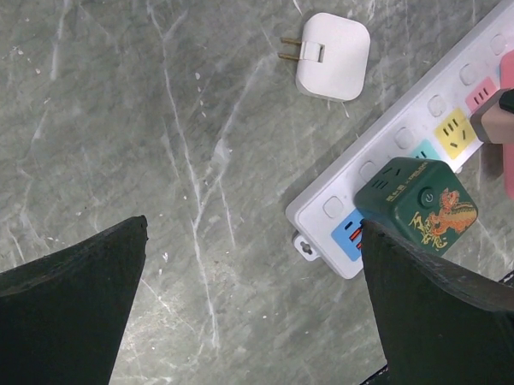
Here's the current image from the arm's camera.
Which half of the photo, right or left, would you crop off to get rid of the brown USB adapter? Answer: right
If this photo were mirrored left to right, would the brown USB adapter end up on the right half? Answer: no
